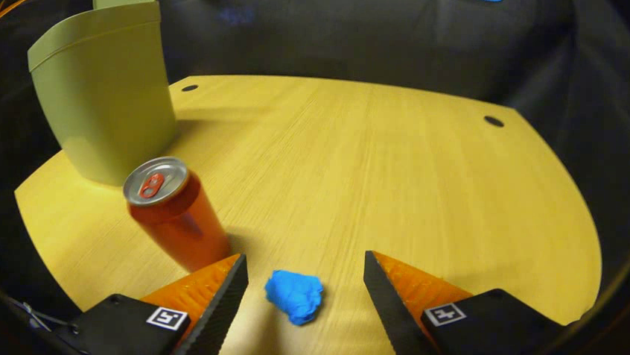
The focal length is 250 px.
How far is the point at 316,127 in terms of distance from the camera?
437mm

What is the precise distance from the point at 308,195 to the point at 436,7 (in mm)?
665

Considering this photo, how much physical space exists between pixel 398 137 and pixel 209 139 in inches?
13.70

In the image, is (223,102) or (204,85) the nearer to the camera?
(223,102)

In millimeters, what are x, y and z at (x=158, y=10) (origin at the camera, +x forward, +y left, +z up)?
(234, 263, 305)

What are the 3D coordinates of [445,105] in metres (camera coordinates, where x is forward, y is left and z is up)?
(0.554, -0.362, 0.213)

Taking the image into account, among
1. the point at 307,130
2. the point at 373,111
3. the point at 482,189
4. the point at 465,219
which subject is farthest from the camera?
the point at 373,111

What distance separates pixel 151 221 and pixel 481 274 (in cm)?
31.3

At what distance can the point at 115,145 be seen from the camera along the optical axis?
25.2cm

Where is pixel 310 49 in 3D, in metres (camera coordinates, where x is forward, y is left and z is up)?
(0.620, 0.010, 0.432)

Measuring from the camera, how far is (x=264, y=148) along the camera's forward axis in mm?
381

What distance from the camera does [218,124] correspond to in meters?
0.448

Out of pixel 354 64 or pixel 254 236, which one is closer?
pixel 254 236

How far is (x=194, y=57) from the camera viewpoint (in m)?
0.699

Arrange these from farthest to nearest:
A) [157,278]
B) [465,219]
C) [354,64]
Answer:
[354,64] > [465,219] > [157,278]

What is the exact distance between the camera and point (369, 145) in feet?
1.277

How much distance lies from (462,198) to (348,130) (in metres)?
0.244

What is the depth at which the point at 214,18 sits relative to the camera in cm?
57.2

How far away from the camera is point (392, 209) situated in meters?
0.279

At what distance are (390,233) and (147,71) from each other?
441 mm

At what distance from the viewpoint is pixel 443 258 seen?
219mm

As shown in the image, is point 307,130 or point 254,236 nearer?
point 254,236

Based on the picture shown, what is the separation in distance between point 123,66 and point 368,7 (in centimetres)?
61.5
